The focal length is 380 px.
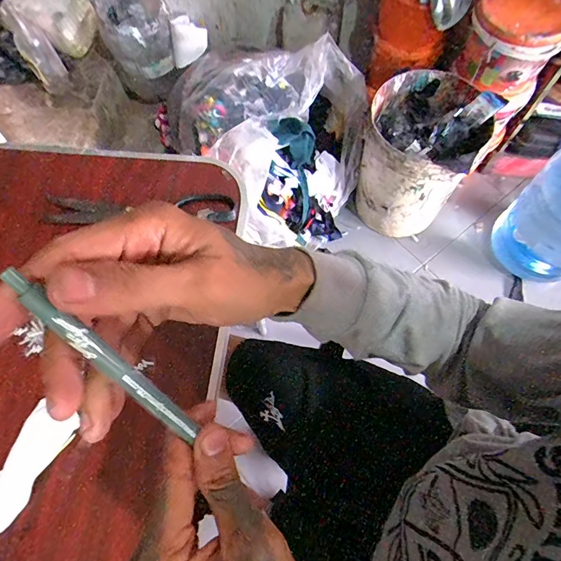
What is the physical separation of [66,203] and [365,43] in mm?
984

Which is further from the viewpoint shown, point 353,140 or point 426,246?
point 426,246

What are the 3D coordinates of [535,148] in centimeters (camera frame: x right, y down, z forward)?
(75.5, -39.0, 114.3)

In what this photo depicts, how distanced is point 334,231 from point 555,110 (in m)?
0.675

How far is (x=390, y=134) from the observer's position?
100.3 centimetres

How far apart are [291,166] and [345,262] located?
0.824 meters

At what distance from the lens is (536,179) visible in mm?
993

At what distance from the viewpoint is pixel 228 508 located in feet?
0.648

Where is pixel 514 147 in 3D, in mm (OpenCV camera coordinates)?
(684, -389, 1130)

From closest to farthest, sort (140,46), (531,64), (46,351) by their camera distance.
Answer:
(46,351)
(531,64)
(140,46)

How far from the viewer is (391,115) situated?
0.996 metres

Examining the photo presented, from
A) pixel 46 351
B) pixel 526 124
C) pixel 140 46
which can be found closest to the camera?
pixel 46 351

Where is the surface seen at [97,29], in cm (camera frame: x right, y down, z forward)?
(-56.4, -77.2, 121.1)

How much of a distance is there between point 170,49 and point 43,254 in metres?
1.317

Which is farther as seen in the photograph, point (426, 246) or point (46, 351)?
point (426, 246)

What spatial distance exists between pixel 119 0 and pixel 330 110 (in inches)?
31.29

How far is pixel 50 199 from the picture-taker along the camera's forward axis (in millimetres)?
506

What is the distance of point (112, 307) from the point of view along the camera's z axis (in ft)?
0.535

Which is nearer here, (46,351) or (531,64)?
(46,351)

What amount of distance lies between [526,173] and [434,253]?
1.161 feet

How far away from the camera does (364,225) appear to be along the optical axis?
3.921 ft

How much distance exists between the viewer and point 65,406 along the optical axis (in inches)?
6.46

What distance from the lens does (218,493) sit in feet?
0.659
